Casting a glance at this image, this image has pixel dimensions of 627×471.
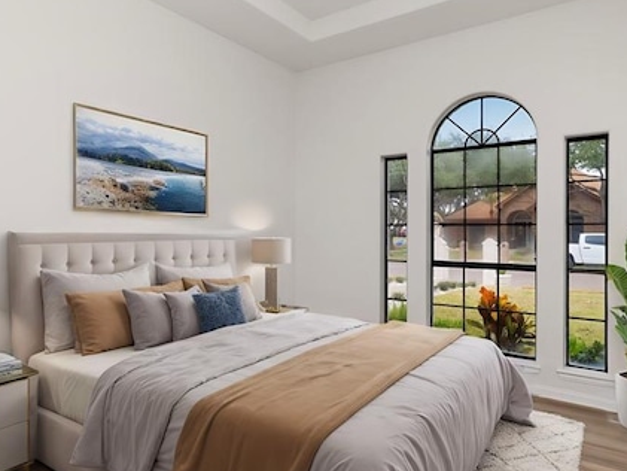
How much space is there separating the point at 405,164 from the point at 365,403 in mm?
3240

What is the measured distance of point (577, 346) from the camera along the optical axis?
4055 millimetres

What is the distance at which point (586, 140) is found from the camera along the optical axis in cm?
400

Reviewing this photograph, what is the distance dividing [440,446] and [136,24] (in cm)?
354

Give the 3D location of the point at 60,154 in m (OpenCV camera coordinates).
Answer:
(-1.72, -0.55, 3.21)

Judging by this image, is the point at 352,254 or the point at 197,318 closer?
the point at 197,318

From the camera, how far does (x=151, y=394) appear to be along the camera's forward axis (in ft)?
7.04

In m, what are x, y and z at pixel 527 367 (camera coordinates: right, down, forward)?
(1.77, 1.09, 4.14)

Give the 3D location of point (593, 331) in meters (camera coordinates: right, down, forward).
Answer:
(2.21, 0.76, 3.99)

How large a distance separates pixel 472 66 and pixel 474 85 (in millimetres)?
173

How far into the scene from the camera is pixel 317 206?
209 inches

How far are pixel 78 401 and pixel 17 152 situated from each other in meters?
1.60

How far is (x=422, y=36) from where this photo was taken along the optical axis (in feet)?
14.9

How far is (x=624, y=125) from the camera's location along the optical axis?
3735mm

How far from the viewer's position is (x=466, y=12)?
4.08 meters

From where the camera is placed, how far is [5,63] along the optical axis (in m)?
2.89

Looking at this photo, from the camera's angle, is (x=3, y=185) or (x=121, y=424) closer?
(x=121, y=424)

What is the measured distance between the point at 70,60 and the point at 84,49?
14 centimetres

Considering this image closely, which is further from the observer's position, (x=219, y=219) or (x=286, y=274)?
(x=286, y=274)

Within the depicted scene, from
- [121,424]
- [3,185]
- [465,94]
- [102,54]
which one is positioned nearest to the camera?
[121,424]

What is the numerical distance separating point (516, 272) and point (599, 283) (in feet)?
2.03

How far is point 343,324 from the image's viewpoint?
352 centimetres

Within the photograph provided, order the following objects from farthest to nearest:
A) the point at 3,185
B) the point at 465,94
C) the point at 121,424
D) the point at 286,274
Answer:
the point at 286,274, the point at 465,94, the point at 3,185, the point at 121,424
